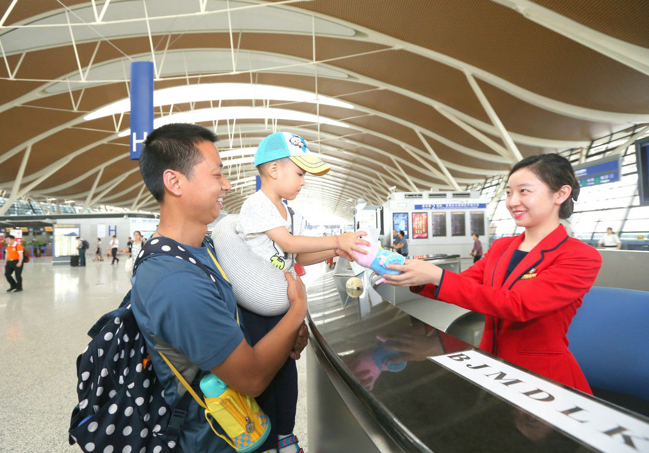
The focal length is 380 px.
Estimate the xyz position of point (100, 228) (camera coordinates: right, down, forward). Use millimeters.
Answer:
(-16026, 107, 27040)

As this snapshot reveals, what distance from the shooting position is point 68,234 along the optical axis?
24.3m

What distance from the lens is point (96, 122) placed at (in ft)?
73.9

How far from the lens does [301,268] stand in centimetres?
209

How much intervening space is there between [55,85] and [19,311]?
14054 mm

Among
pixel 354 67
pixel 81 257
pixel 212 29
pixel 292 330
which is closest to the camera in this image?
pixel 292 330

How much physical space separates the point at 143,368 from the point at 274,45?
17.1 metres

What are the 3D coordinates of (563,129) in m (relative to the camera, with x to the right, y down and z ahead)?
(11.83, -4.82, 18.63)

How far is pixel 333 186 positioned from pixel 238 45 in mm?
39019

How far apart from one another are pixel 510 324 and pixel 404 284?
57 centimetres

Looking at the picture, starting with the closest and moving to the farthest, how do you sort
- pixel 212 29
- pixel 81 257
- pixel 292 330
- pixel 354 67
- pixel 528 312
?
pixel 292 330
pixel 528 312
pixel 212 29
pixel 354 67
pixel 81 257

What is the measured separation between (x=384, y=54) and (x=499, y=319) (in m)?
15.6

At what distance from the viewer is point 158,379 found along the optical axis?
1160 millimetres

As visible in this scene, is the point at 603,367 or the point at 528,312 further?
the point at 603,367

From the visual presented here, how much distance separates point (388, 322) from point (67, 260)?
27435mm

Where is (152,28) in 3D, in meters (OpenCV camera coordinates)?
(-6.43, -7.42, 14.14)

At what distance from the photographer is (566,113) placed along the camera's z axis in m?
15.8

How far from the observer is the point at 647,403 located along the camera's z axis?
1821 millimetres

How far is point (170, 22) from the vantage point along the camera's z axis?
14.0 metres

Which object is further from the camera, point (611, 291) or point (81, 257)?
point (81, 257)

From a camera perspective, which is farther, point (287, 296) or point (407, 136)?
point (407, 136)

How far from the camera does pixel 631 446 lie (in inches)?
25.5

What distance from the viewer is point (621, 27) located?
10.1 meters
